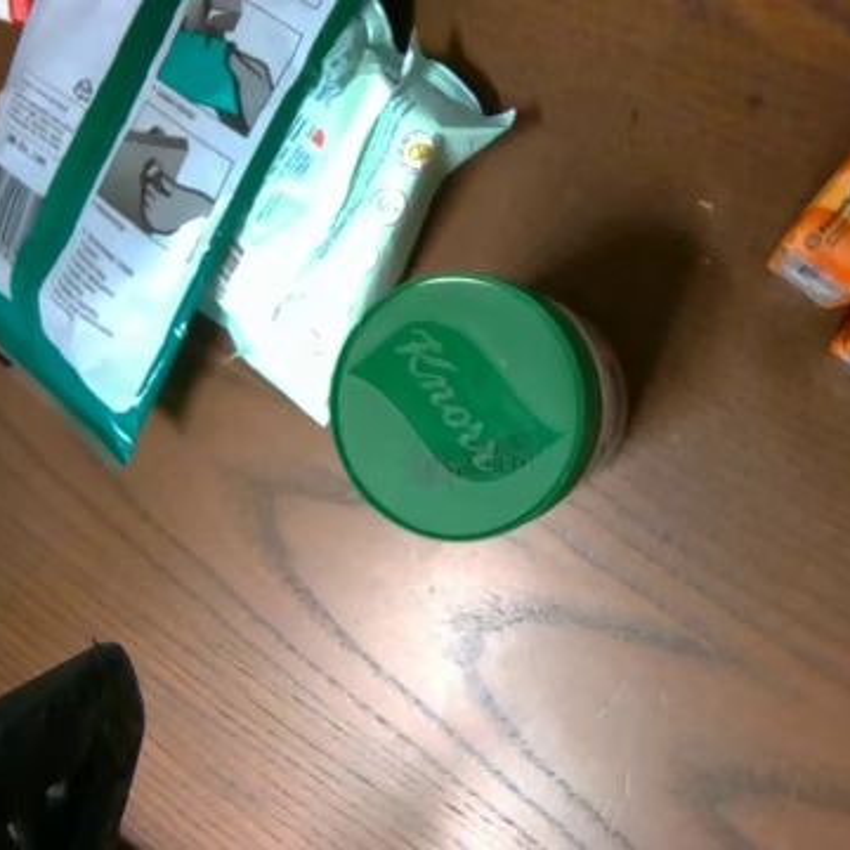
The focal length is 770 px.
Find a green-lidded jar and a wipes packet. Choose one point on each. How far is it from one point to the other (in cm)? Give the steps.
Green-lidded jar: at (463, 407), depth: about 18.3 cm
Wipes packet: at (331, 204), depth: about 25.4 cm
Offset across the image: about 8.4 cm
Depth offset = 25.4 - 18.3 = 7.1 cm
Straight-line distance = sqrt(offset across the image^2 + depth offset^2) = sqrt(8.4^2 + 7.1^2) = 11.0 cm
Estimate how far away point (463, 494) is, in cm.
18.4
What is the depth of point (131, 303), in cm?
27.2
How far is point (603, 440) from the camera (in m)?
0.21
